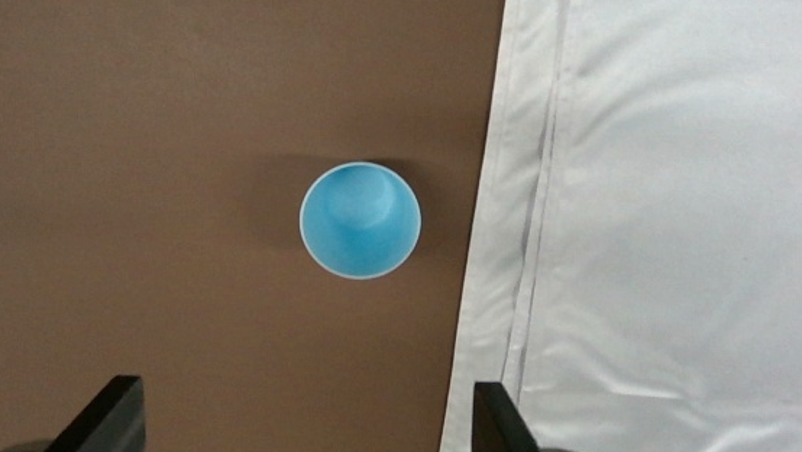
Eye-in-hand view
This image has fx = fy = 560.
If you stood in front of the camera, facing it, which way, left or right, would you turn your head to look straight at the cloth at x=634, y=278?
left
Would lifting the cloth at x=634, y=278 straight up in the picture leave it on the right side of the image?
yes
